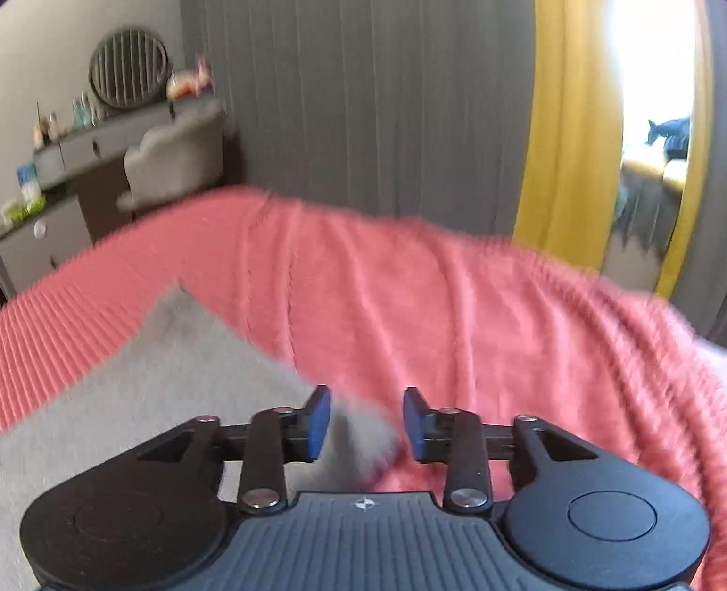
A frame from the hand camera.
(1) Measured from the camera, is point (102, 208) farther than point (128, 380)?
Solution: yes
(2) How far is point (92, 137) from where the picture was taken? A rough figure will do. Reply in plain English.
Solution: The camera sees point (92, 137) at a depth of 107 cm.
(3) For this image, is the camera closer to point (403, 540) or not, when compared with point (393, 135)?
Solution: yes
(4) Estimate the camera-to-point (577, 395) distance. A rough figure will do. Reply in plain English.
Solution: Seen from the camera, point (577, 395) lies at a depth of 21 cm.
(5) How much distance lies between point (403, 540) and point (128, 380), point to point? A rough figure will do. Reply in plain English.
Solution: Measured point to point, point (403, 540) and point (128, 380) are 24 cm apart.
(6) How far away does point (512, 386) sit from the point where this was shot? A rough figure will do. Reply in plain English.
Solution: In camera coordinates, point (512, 386) has a depth of 23 cm.
